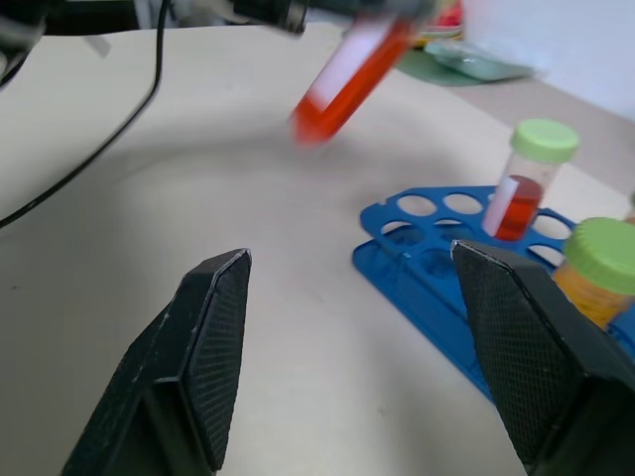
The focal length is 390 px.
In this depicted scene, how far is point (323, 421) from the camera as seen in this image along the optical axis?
210mm

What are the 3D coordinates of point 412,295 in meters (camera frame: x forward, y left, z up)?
(0.253, -0.065, -0.038)

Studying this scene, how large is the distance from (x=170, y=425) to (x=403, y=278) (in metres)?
0.210

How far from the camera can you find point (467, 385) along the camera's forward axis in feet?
0.754

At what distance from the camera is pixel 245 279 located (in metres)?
0.095

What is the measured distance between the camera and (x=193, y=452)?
6.4 centimetres

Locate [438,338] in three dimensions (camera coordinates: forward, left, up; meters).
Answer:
(0.247, -0.080, -0.064)

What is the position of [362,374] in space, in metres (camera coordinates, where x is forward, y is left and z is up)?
(0.232, -0.030, -0.082)

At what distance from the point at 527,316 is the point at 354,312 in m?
0.203

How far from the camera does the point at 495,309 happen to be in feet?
0.257

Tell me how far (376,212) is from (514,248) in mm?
94

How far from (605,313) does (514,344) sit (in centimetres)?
13.1

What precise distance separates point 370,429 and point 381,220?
133 millimetres

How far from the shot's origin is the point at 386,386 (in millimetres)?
227

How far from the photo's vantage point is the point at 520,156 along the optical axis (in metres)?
0.230

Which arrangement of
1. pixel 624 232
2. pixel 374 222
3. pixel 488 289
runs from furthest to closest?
pixel 374 222, pixel 624 232, pixel 488 289

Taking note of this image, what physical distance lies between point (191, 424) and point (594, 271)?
0.164 metres

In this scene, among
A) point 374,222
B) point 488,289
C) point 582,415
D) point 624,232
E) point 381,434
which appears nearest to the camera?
point 582,415

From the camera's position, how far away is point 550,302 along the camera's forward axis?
6.7cm

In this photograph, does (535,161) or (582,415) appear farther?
(535,161)

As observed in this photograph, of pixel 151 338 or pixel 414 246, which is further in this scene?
pixel 414 246

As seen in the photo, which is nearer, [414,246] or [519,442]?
[519,442]

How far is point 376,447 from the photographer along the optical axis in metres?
0.200
